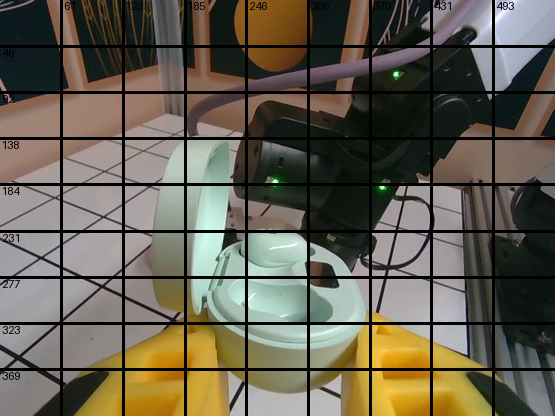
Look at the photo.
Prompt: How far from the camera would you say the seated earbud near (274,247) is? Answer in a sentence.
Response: Relative to the camera, the seated earbud near (274,247) sits at a depth of 10.0 centimetres.

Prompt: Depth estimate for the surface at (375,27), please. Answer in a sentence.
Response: The range from the camera to the surface at (375,27) is 64.4 centimetres.

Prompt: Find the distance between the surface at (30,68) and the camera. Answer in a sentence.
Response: The range from the camera to the surface at (30,68) is 55.2 centimetres.

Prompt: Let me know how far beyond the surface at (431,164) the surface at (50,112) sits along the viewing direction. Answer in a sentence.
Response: Relative to the surface at (431,164), the surface at (50,112) is further back by 36.9 centimetres.

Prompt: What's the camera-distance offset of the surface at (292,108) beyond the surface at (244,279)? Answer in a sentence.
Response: Measured from the camera, the surface at (292,108) sits behind the surface at (244,279) by 14.6 centimetres.

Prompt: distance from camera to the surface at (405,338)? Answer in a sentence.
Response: The camera is separated from the surface at (405,338) by 7.6 centimetres.

